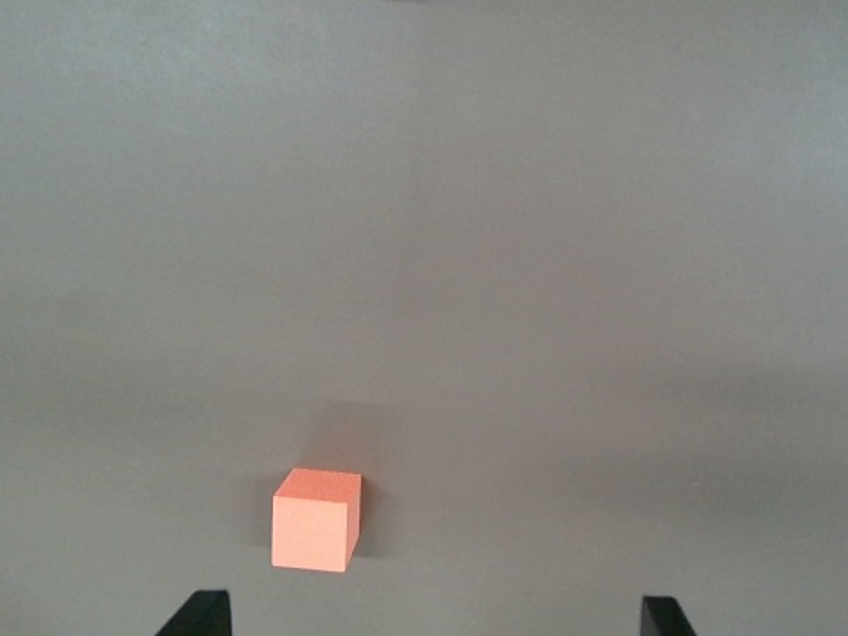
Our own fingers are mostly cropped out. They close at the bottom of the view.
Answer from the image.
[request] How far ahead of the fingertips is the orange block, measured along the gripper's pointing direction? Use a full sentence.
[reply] Ignoring sideways offset, the orange block is ahead of the fingertips along the gripper's pointing direction by 38.4 cm.
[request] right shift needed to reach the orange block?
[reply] no
